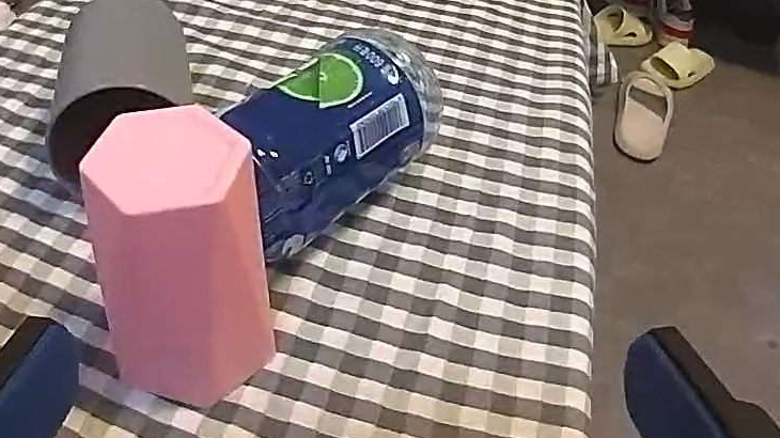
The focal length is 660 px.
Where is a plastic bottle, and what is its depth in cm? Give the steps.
Location: (333, 128)
Opposite edges: (289, 74), (368, 195)
Span in the image = √((368 − 289)² + (195 − 74)²) = 145 px
Physical span ≈ 6.2 cm
Depth = focal length × physical span / span in the image = 660 × 6.2 / 145 = 28.2 cm
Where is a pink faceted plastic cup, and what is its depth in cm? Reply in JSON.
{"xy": [168, 182], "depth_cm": 18.6}
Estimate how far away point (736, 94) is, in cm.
141.2
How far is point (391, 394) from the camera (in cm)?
23.9
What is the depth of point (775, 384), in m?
0.80
